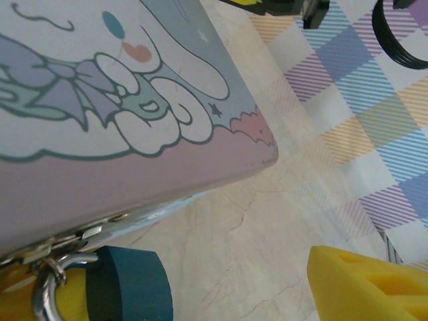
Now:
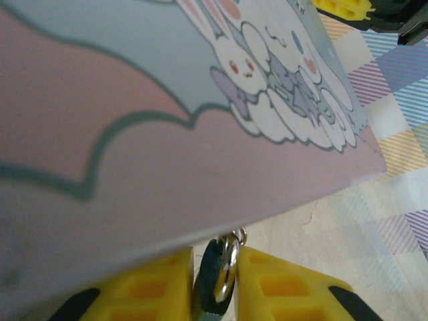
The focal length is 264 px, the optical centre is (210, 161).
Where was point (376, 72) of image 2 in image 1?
[317, 64]
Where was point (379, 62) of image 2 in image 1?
[319, 54]
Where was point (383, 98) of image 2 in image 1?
[327, 89]
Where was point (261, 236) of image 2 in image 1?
[169, 252]
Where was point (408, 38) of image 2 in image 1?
[311, 21]
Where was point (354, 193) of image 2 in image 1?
[300, 186]
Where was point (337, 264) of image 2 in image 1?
[276, 265]
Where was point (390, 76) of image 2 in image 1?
[331, 67]
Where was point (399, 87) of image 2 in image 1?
[340, 76]
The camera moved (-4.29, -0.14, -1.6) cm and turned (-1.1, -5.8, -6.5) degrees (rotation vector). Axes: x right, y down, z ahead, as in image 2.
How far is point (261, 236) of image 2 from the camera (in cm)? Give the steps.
In image 1: (169, 252)
Lens distortion: small
Corrected for the turn = (169, 252) rotated by (1.1, 5.8, 6.5) degrees = (187, 242)
Disparity in x = 187 - 261 = -74 px
Pixels from centre = 187 - 210 = -23 px
Depth = (focal length * move right - pixels from centre * move ahead) / disparity = (264 * (-4.29) - (-23) * (-1.6)) / (-74) = (-1132.56 - 36.8) / (-74) = -1169.36 / (-74) = 15.8 cm
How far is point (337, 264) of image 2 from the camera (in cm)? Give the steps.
In image 1: (276, 265)
Lens distortion: small
Corrected for the turn = (276, 265) rotated by (1.1, 5.8, 6.5) degrees = (292, 271)
Disparity in x = 292 - 337 = -45 px
Pixels from centre = 292 - 210 = 82 px
Depth = (focal length * move right - pixels from centre * move ahead) / disparity = (264 * (-4.29) - 82 * (-1.6)) / (-45) = (-1132.56 - (-131.2)) / (-45) = -1001.36 / (-45) = 22.3 cm
